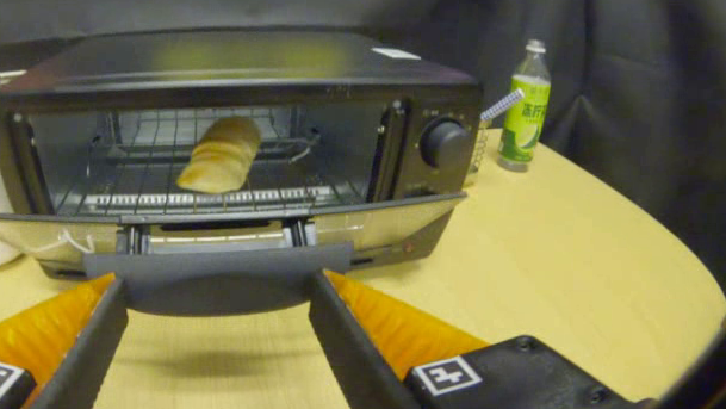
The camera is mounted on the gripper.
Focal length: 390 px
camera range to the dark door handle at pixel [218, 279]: 143 mm
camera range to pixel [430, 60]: 707 mm
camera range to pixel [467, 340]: 111 mm
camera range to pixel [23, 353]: 68 mm
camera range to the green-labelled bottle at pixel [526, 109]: 508 mm
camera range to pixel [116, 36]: 444 mm
